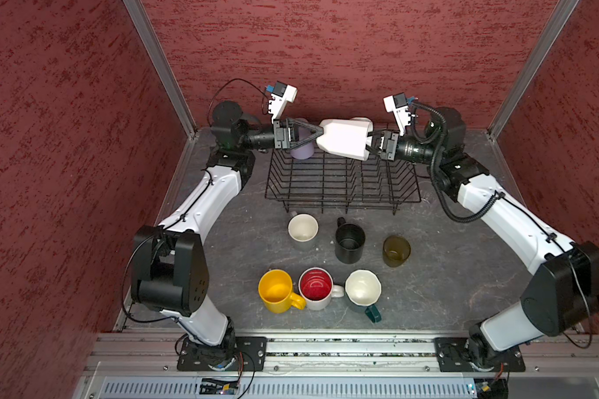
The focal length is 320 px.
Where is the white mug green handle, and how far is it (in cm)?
(363, 286), 82.6 cm
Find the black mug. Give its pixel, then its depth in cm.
(349, 238), 90.9 cm
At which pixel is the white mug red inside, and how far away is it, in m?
(317, 286), 0.852 m
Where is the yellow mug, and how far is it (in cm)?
(275, 287), 83.8 cm
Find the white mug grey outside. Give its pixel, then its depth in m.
(301, 227), 0.902 m
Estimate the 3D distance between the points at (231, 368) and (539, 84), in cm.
120.0
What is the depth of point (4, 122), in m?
0.547
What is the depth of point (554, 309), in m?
0.448
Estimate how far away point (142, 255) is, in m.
0.458
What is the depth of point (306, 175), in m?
1.092
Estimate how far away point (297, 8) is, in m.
0.903
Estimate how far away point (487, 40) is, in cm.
98.9
